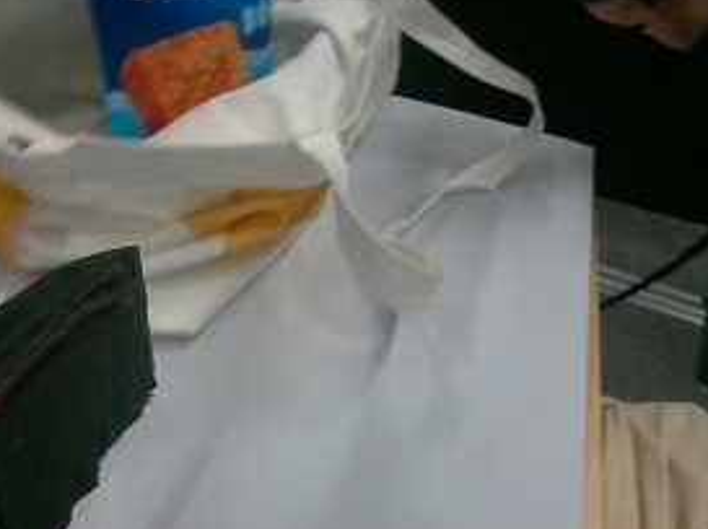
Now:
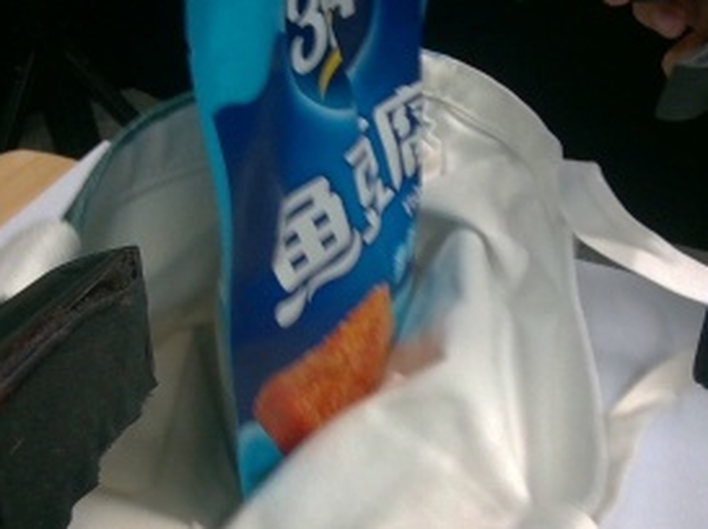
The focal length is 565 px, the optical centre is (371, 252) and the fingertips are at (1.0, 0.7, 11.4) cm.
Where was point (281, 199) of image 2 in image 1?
out of view
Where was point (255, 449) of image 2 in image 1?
[122, 113]
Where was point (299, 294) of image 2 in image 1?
out of view
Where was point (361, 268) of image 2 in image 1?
out of view
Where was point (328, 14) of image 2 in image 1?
out of view
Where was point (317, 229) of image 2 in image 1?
out of view
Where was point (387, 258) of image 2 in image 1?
[233, 5]
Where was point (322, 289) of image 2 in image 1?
out of view
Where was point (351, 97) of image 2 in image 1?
out of view
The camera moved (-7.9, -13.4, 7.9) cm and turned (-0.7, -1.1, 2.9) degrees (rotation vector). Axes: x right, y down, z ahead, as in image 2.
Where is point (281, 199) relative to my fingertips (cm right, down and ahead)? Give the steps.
Match in image 1: out of view, so can't triangulate
Depth by eye ~ 15.7 cm
Right of the camera = (x - centre x) * depth / focal length = (281 - 371) * 15.7 / 565 = -2.5 cm
Down from the camera = (y - centre y) * depth / focal length = (199 - 252) * 15.7 / 565 = -1.5 cm
From the fingertips = (right, down, depth) - fingertips = (-2.5, -1.5, 15.7) - (1.0, 0.7, 11.4) = (-3.5, -2.2, 4.3) cm
Between the fingers? no
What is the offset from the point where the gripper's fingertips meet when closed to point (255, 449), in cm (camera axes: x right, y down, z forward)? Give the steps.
Match in image 1: (122, 113)
Lens distortion: small
Corrected for the turn = (122, 113) rotated by (0.7, 1.1, -2.9) degrees = (127, 119)
Disparity in y = 119 - 449 = -330 px
Pixels from centre = 119 - 252 = -133 px
Depth = (focal length * move down - pixels from centre * move ahead) / disparity = (565 * (-13.4) - (-133) * 7.9) / (-330) = (-7571 - (-1050.7)) / (-330) = -6520.3 / (-330) = 19.8 cm
Right of the camera = (x - centre x) * depth / focal length = (255 - 371) * 19.8 / 565 = -4.1 cm
Down from the camera = (y - centre y) * depth / focal length = (449 - 252) * 19.8 / 565 = 6.9 cm
From the fingertips = (right, down, depth) - fingertips = (-4.1, 6.9, 19.8) - (1.0, 0.7, 11.4) = (-5.1, 6.2, 8.4) cm
Between the fingers? no
